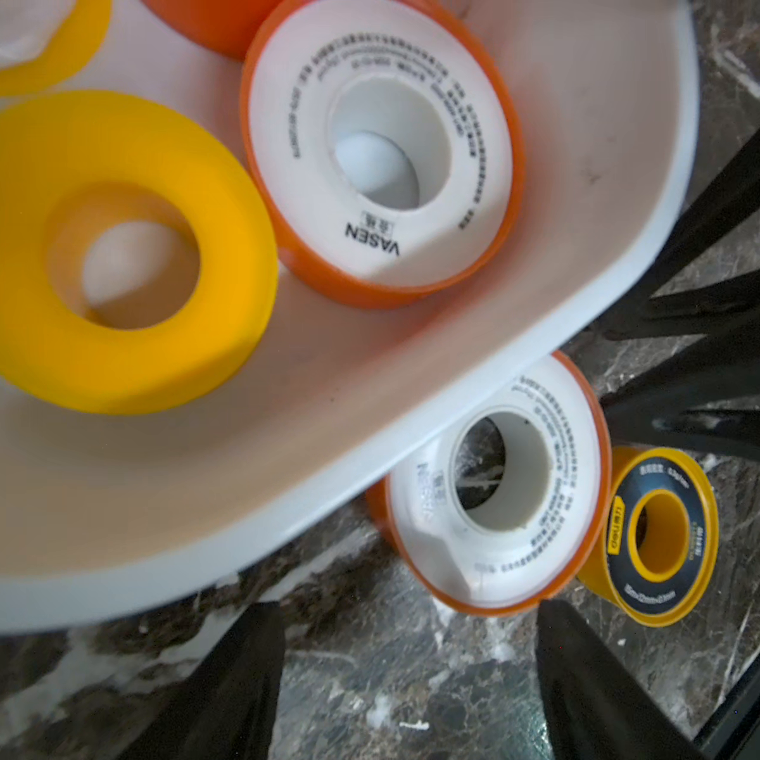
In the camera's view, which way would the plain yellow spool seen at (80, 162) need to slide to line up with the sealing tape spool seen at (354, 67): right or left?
right
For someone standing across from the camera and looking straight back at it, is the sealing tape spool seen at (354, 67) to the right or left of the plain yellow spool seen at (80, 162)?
left
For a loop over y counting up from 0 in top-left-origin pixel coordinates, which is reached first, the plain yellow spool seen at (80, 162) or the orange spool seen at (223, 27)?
the orange spool
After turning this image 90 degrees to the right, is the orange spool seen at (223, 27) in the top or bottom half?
top
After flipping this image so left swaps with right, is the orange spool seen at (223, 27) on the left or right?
right
